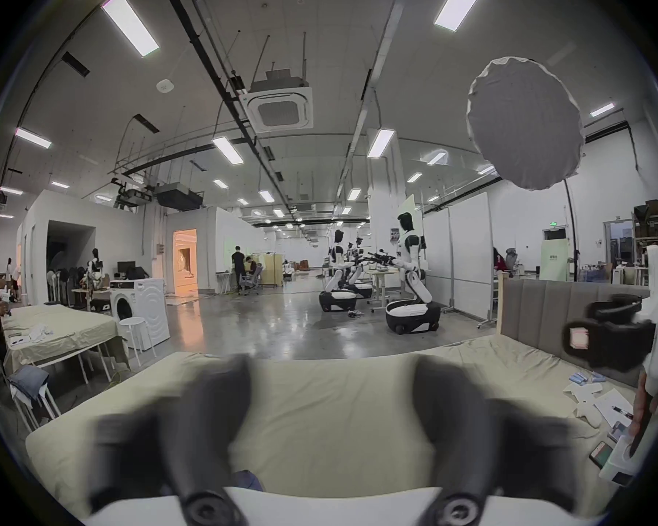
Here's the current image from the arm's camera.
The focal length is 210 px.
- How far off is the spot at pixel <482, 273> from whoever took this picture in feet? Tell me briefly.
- It's about 7.9 ft away.
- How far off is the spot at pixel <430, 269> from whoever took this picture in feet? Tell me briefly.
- It's about 13.1 ft away.
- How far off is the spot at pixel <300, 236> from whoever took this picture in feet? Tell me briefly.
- It's about 27.6 ft away.
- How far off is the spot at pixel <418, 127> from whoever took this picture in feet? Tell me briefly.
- It's about 18.0 ft away.
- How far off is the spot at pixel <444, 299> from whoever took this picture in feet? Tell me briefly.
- It's about 11.3 ft away.
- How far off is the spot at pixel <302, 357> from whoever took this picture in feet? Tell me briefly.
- It's about 6.6 ft away.
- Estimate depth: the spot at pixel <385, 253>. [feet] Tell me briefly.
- Roughly 8.0 ft from the viewpoint.
